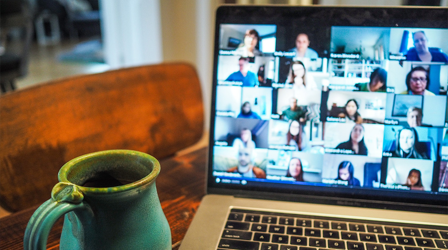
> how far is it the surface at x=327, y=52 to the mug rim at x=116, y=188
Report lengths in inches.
roughly 10.9 inches
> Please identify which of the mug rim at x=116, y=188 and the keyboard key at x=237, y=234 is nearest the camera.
the mug rim
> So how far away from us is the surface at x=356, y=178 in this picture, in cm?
roughly 54.2 centimeters
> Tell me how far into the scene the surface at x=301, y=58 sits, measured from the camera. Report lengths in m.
roughly 0.546 meters
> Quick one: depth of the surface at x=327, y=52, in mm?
roughly 539 millimeters
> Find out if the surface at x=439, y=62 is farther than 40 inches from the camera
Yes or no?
no
